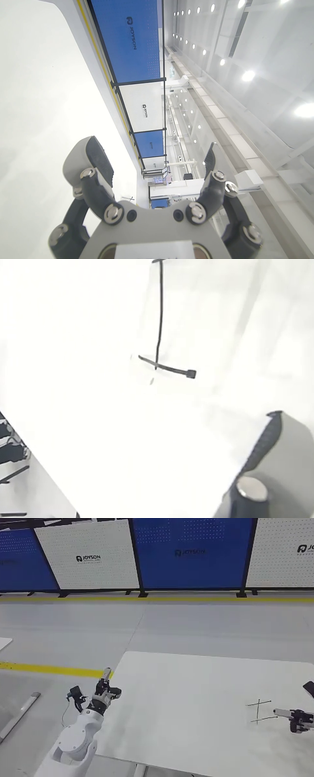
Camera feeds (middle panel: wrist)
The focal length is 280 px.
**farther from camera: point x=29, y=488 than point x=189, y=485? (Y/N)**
Y

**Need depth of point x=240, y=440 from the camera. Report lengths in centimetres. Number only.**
17.7

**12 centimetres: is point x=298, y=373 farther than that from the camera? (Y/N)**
Y

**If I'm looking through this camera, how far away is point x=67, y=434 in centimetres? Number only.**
32.1

